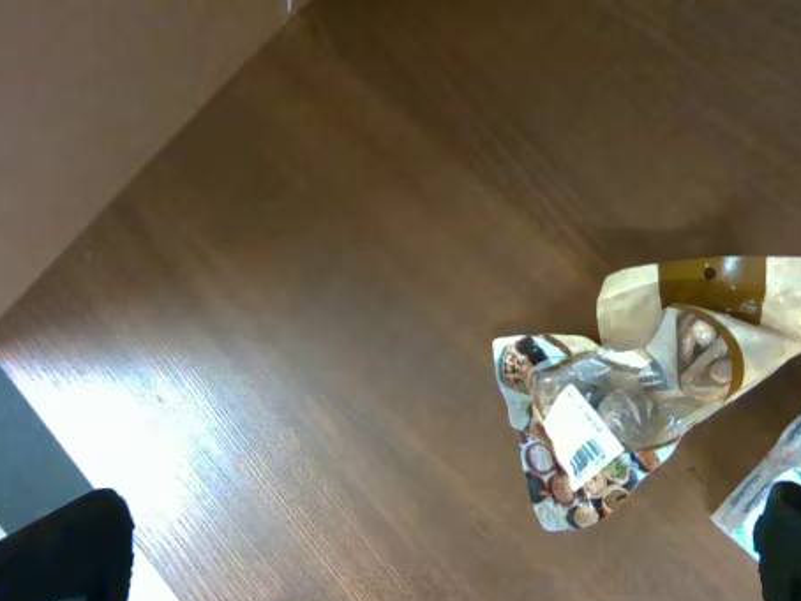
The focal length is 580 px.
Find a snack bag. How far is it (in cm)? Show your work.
Pixel: (710, 318)
Edge pixels: (620, 272), (702, 418)
Size in the image = √((702 - 620)² + (418 - 272)²) = 167 px
True size ≈ 10.5 cm
Distance from the camera = focal length × true size / size in the image = 580 × 10.5 / 167 = 36.5 cm
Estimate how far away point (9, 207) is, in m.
0.42
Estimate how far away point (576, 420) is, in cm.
33.5
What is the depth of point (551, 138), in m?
0.44
